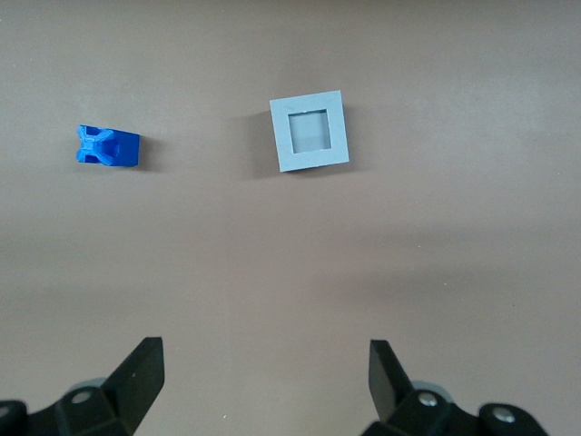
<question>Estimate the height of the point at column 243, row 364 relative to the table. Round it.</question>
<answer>It's 0 centimeters up.</answer>
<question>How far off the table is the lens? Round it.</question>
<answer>It's 53 centimeters up.</answer>
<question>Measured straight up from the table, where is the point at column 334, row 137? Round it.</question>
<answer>It's 8 centimeters up.</answer>
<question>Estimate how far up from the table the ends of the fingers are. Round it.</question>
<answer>I'd estimate 39 centimeters.</answer>
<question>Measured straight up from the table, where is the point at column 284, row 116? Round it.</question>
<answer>It's 8 centimeters up.</answer>
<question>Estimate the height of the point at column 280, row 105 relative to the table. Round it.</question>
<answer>It's 8 centimeters up.</answer>
